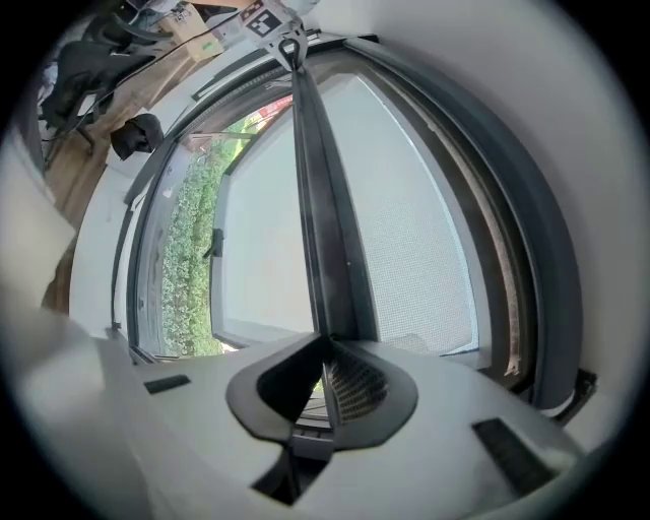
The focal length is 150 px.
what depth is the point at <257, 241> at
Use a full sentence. The camera sees the point at <257, 241> at a depth of 45.2 centimetres.
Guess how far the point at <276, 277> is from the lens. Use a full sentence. From the viewpoint of this photo, the point at <276, 277> is 37.5 centimetres away.
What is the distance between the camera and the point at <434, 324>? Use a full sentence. The camera is separated from the point at <434, 324> by 18.5 centimetres.
